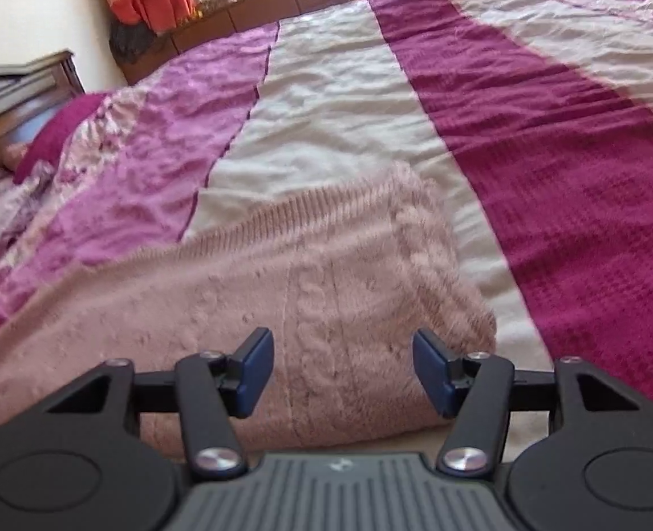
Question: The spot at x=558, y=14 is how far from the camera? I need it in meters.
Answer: It's about 0.559 meters away.

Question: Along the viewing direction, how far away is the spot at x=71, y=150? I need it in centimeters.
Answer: Close to 105.4 centimeters.

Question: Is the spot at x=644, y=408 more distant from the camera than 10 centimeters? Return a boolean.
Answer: False

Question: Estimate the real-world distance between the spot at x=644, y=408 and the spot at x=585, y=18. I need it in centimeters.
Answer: Roughly 71.5 centimeters in a straight line.

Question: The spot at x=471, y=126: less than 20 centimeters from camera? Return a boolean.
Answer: False

